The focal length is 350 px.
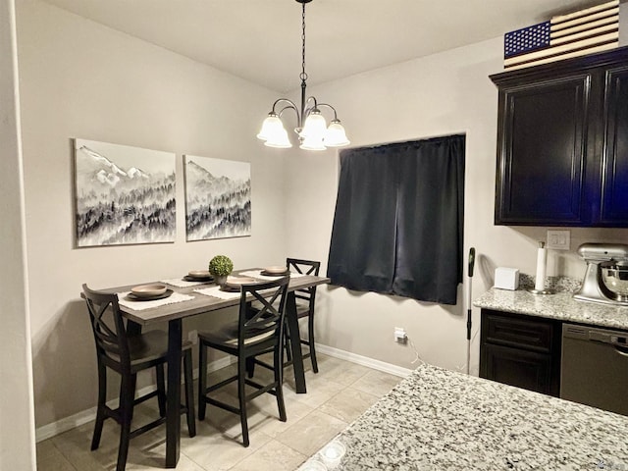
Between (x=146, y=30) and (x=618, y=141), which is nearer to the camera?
(x=618, y=141)

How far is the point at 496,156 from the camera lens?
8.52 ft

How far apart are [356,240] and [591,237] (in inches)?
72.1

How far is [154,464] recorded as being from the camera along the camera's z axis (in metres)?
2.08

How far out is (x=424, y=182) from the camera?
10.2 feet

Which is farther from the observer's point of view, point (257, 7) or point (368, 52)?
point (368, 52)

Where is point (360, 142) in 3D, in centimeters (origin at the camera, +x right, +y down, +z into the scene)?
(45, -90, 344)

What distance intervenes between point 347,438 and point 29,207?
2.47 meters

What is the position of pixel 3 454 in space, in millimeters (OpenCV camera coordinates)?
(-470, 332, 533)

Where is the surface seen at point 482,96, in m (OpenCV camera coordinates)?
(1.31, -1.08, 2.74)

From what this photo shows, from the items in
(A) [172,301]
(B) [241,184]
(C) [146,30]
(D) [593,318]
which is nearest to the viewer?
(D) [593,318]

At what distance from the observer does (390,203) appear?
3320 mm

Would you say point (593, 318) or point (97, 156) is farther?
point (97, 156)

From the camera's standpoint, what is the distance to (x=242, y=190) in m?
3.59

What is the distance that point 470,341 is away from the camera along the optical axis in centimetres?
285

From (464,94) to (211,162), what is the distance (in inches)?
88.9

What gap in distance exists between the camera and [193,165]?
3.13m

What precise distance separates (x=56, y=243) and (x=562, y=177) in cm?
333

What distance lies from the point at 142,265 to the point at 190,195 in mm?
718

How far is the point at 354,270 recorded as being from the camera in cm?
352

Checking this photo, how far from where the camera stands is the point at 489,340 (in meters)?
2.21

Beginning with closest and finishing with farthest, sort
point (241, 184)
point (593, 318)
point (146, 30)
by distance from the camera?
point (593, 318)
point (146, 30)
point (241, 184)

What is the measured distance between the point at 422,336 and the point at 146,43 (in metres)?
3.35
